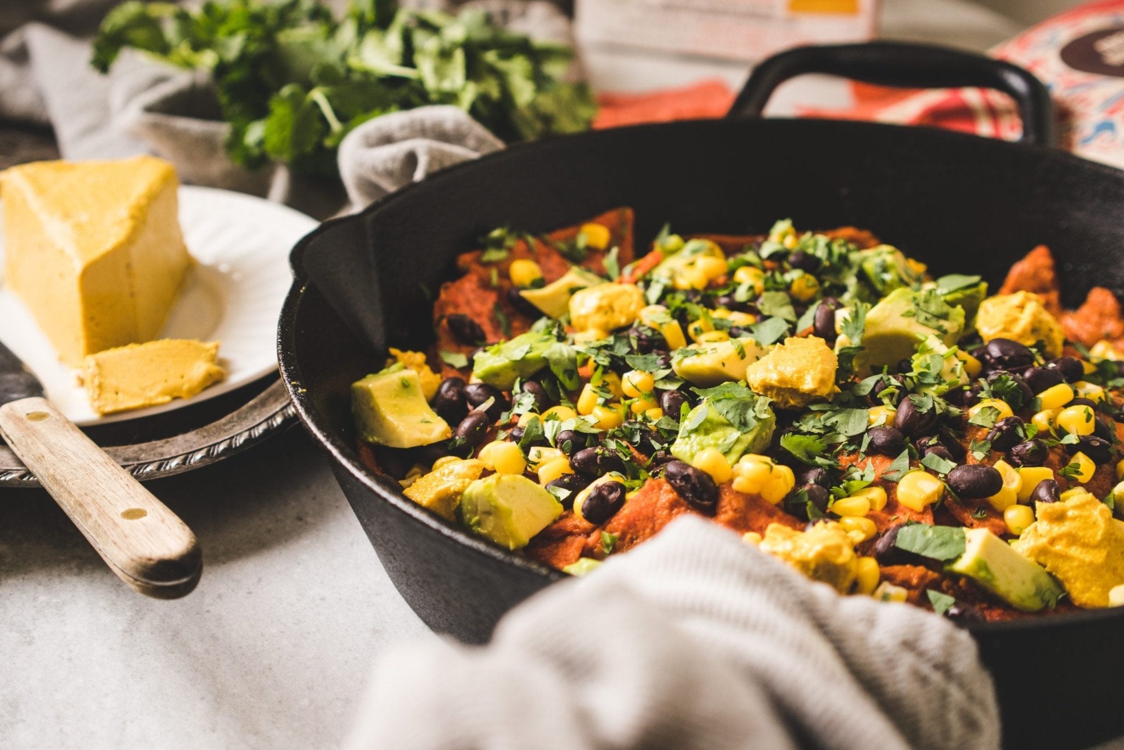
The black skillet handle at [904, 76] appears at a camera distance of 459mm.
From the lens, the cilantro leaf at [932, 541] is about 308mm away.
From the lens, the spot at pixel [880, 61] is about 454mm away.
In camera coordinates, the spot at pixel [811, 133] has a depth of 435mm.
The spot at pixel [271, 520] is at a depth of 376mm.
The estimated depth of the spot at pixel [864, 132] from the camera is 432mm.
